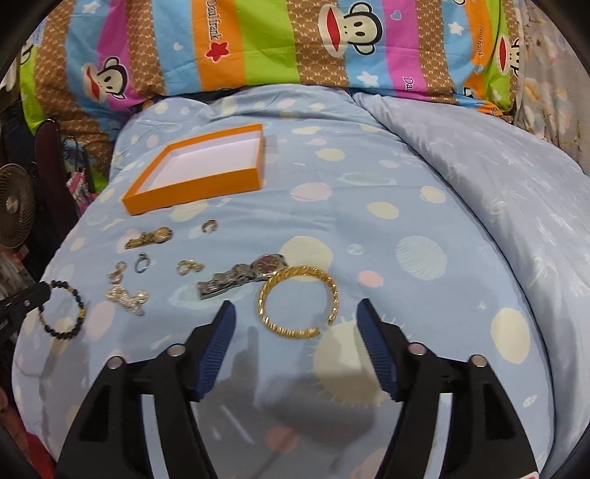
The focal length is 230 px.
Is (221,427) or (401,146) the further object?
(401,146)

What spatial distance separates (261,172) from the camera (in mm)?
286

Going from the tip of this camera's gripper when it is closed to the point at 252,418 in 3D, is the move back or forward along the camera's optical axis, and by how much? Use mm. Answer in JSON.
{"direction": "back", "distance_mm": 21}

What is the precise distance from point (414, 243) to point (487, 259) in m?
0.085

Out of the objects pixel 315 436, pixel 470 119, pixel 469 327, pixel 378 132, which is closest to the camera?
pixel 315 436

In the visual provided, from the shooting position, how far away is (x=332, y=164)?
0.308 meters

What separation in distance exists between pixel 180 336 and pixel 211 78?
657 millimetres

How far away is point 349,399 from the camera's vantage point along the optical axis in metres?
0.112

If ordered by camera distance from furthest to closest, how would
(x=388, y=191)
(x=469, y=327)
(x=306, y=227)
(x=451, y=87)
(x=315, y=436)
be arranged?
1. (x=451, y=87)
2. (x=388, y=191)
3. (x=306, y=227)
4. (x=469, y=327)
5. (x=315, y=436)

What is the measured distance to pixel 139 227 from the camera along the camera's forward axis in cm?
24.7

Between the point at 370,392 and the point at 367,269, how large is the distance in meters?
0.095

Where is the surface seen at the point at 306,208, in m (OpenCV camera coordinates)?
(0.011, -0.042, 0.237)

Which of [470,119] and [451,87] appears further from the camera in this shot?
[451,87]

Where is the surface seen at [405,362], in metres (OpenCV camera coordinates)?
(0.040, 0.041, 0.069)

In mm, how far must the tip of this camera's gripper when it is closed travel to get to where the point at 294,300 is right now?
36

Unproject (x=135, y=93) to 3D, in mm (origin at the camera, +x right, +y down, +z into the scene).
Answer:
(-509, -490, 460)

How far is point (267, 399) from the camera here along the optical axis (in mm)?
116

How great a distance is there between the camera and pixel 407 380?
0.202 ft

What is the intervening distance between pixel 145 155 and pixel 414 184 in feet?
1.999

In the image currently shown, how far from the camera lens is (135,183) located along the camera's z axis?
0.285m

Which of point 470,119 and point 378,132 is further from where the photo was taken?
point 470,119

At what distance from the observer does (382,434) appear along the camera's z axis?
9.3 centimetres

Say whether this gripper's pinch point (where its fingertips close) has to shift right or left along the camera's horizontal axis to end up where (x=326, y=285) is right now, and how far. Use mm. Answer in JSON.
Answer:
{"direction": "right", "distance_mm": 22}

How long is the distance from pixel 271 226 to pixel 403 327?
5.84 inches

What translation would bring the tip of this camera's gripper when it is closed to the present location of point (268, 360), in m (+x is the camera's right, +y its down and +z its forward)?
(-0.019, 0.036, 0.005)

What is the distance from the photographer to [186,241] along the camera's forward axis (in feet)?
0.722

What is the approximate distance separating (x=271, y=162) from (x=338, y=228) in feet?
0.586
